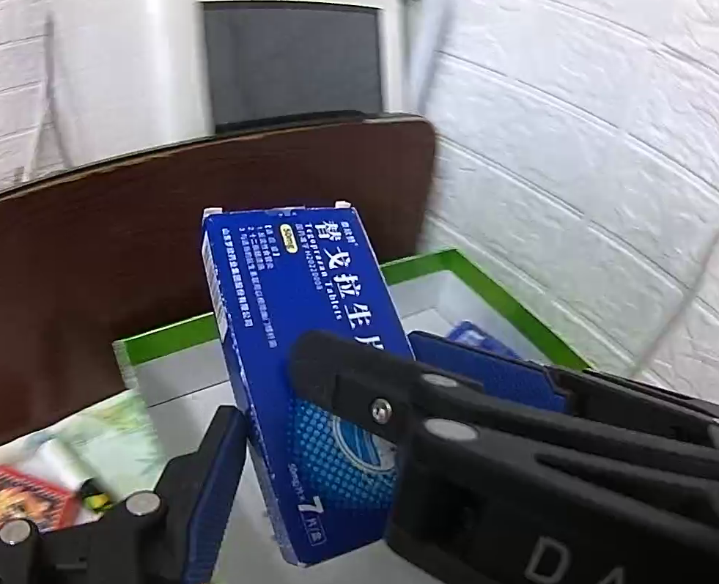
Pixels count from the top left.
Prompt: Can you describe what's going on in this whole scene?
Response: A black gripper reaches toward a blue carton of Tegoprazan tablets standing upright over a white box with a green rim. Behind it are a dark reddish-brown wooden panel, a grey screen-like rectangle in a pale frame and a white brick-textured wall. A red item and other small things lie on a pale patterned surface at the lower left.

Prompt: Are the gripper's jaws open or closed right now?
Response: The gripper's jaws are open, with one on either side of the carton's lower part.

Prompt: The dark wooden board near (40, 295) farther than the spot near (266, 302) by?
Response: 5.9 cm.

Prompt: How far off is the green-rimmed white box near (165, 339) from whoever took this picture?
Response: 24.9 cm.

Prompt: Checking: how far is point (56, 467) from my camera right now?
Response: 21.0 cm.

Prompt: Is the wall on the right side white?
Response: Yes, the wall on the right is white with a brick-like texture.

Prompt: Give an estimate of the distance between point (656, 64) and the red packet near (29, 500).
Response: 48.6 cm.

